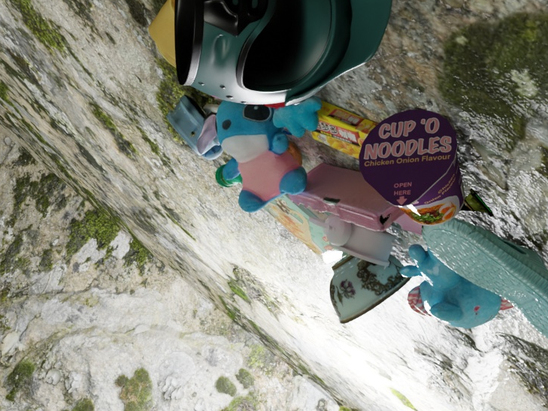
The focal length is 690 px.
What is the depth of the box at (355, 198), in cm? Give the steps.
Opposite edges: (307, 185), (421, 226)
True size ≈ 18.9 cm
Apparent size = √((421 − 307)² + (226 − 185)²) = 121 px
Distance = focal length × true size / apparent size = 690 × 18.9 / 121 = 107.8 cm
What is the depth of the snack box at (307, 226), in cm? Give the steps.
Opposite edges: (273, 200), (342, 257)
True size ≈ 17.0 cm
Apparent size = √((342 − 273)² + (257 − 200)²) = 89 px
Distance = focal length × true size / apparent size = 690 × 17.0 / 89 = 131.8 cm
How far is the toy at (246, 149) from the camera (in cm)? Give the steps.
Opposite edges: (222, 101), (274, 199)
True size ≈ 17.6 cm
Apparent size = √((274 − 222)² + (199 − 101)²) = 111 px
Distance = focal length × true size / apparent size = 690 × 17.6 / 111 = 109.4 cm
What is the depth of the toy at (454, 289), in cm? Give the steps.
Opposite edges: (409, 247), (506, 309)
True size ≈ 17.7 cm
Apparent size = √((506 − 409)² + (309 − 247)²) = 115 px
Distance = focal length × true size / apparent size = 690 × 17.7 / 115 = 106.2 cm
